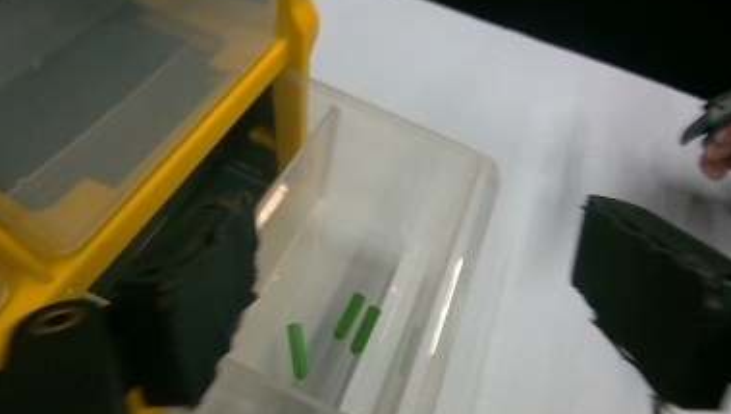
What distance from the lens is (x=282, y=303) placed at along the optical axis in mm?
234

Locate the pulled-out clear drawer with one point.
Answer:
(392, 262)

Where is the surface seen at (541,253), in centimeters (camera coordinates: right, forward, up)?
(11.7, 27.6, -3.1)

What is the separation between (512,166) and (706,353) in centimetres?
26.7

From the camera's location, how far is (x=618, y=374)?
0.237 metres

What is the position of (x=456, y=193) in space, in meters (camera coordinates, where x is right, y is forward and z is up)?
(0.042, 0.193, 0.006)

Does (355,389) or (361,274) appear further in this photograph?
(361,274)

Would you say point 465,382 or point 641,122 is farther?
point 641,122

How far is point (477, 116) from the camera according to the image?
34.3cm

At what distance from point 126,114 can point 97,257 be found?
0.040m

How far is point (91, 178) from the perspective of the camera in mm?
112

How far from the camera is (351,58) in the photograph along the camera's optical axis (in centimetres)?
36.1

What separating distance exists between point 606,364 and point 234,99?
0.805 feet

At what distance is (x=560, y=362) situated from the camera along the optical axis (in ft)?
0.776

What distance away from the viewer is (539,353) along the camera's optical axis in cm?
23.8

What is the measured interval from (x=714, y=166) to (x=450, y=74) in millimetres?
209

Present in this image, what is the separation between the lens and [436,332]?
0.130m

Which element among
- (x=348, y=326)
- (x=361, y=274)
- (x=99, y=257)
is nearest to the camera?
(x=99, y=257)
